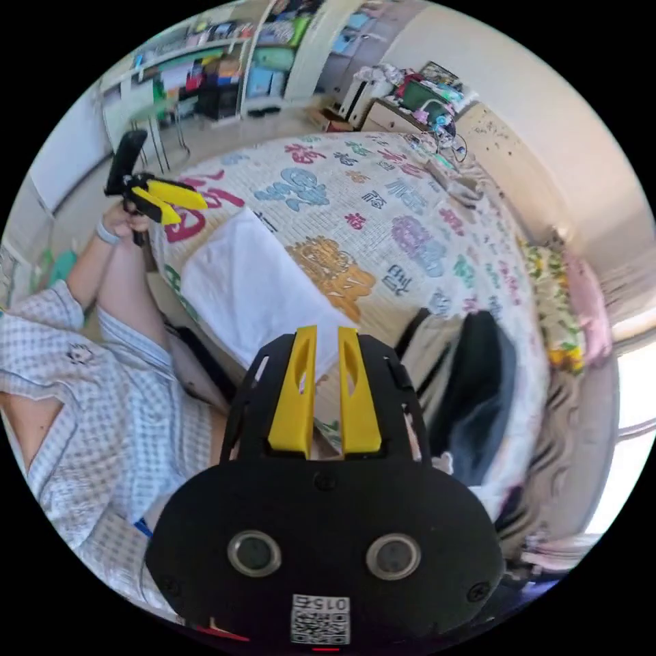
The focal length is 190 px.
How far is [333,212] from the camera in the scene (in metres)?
0.445

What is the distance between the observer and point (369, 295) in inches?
16.58

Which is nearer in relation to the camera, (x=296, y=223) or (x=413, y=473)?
(x=413, y=473)

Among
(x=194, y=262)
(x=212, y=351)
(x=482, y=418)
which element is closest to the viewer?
(x=482, y=418)

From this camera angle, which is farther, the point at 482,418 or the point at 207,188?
the point at 207,188

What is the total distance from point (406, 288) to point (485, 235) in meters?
0.738

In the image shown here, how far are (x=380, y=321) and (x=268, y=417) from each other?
381 millimetres

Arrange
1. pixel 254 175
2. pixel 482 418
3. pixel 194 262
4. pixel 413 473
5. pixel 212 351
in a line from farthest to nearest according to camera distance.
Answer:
pixel 212 351
pixel 254 175
pixel 194 262
pixel 482 418
pixel 413 473

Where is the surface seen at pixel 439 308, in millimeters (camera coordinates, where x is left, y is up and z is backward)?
(-302, 64, -465)

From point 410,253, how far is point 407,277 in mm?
80

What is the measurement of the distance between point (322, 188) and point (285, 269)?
0.328 m

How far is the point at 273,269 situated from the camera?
0.322m

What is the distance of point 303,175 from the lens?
1.472 feet

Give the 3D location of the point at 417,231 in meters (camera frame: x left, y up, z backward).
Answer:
(-0.282, 0.314, -0.514)

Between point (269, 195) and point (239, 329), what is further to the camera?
point (269, 195)

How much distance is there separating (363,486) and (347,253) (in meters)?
0.452

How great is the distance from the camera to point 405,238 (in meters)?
0.489

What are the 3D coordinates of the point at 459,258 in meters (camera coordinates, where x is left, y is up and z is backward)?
(-0.462, 0.255, -0.549)

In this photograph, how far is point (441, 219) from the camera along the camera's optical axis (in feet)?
1.921

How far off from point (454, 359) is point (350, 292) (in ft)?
0.807

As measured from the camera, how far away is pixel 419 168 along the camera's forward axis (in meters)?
0.663

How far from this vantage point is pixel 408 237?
0.494 m

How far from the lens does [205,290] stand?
30.5 centimetres
